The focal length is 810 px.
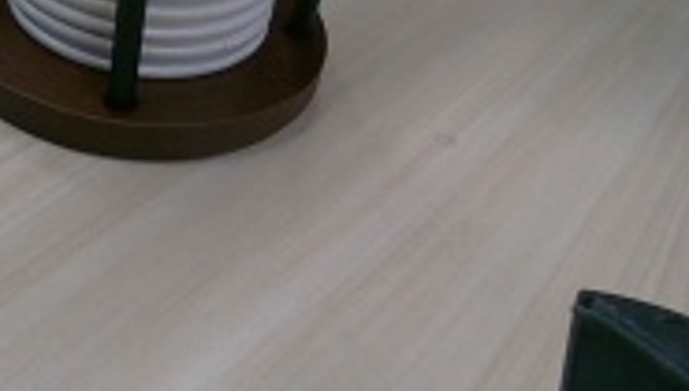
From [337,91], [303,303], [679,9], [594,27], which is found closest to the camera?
[303,303]

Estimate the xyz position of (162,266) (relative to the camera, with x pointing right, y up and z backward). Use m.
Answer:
(-0.039, -0.015, -0.172)

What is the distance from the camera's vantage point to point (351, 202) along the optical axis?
20.7 centimetres

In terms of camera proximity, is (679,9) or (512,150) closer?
(512,150)

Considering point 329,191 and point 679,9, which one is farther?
point 679,9

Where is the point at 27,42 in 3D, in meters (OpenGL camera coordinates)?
(-0.079, 0.039, -0.198)

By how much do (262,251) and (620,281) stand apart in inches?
3.63

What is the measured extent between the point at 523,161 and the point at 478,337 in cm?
7.4

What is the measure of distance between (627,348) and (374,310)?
102 mm

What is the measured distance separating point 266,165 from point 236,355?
6.2 centimetres

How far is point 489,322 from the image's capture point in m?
0.191

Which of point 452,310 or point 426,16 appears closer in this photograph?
point 452,310

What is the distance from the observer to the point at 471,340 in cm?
18.5

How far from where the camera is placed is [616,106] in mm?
286

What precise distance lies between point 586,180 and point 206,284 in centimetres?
12.4

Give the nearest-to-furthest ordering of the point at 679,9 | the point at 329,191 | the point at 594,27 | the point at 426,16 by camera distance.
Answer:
the point at 329,191 → the point at 426,16 → the point at 594,27 → the point at 679,9

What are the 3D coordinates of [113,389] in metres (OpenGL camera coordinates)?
(-0.043, -0.036, -0.145)

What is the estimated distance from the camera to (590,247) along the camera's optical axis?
224mm

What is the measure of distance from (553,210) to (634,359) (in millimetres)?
153

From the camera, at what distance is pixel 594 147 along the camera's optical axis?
26.2 cm

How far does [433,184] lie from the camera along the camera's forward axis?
0.224 metres

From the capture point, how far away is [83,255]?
0.547ft

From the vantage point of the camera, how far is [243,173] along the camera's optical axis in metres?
0.203
